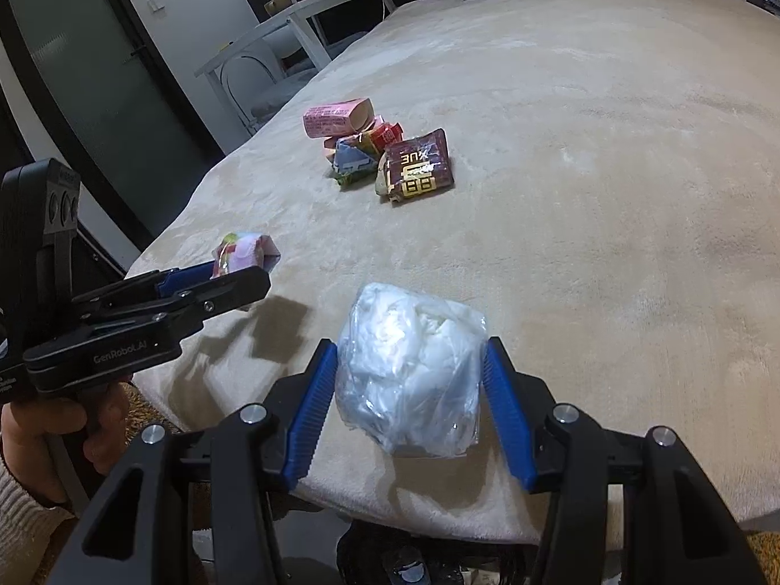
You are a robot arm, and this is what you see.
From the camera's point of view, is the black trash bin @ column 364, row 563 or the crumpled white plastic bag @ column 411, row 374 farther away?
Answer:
black trash bin
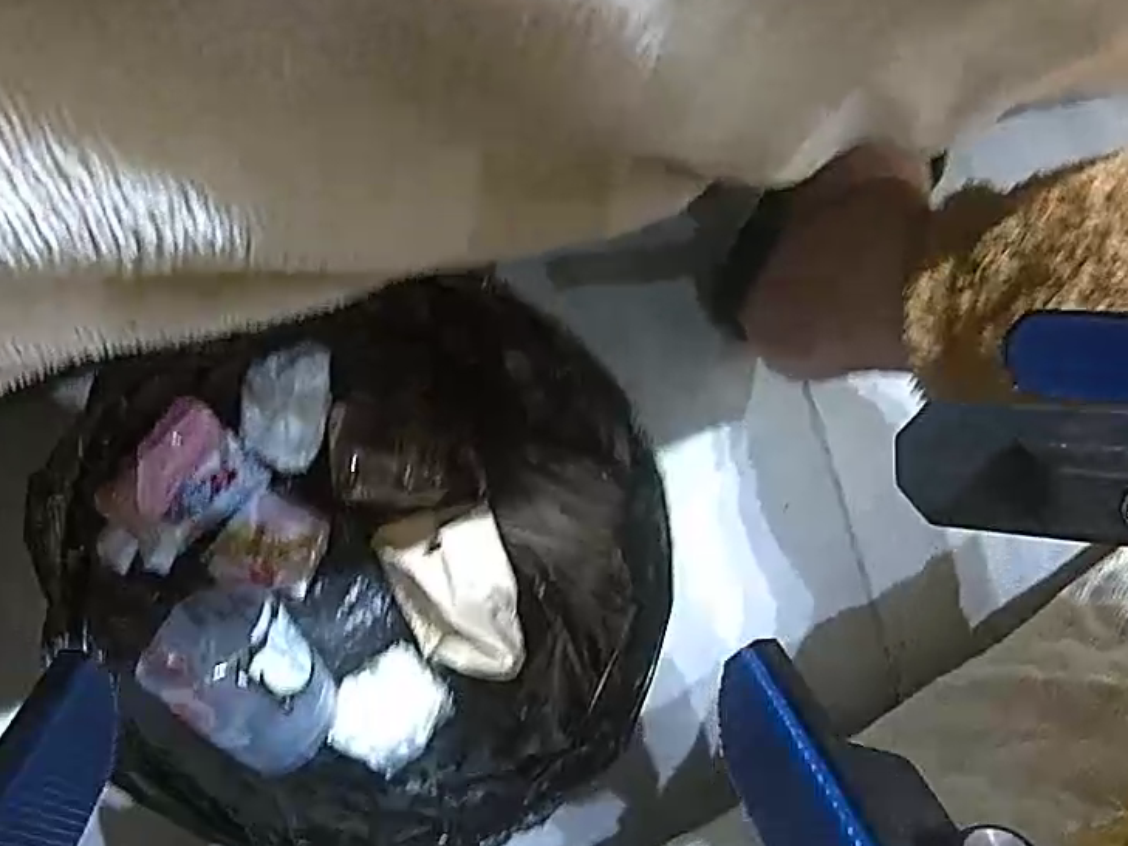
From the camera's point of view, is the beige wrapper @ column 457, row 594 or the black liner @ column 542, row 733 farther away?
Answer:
beige wrapper
